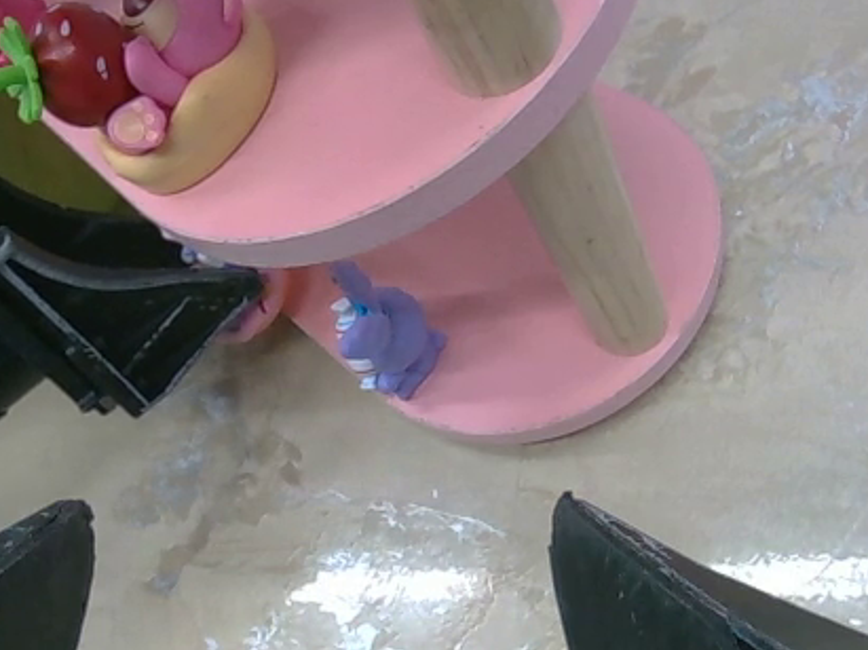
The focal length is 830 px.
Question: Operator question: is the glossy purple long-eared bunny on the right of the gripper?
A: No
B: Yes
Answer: B

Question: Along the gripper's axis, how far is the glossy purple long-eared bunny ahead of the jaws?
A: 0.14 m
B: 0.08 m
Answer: A

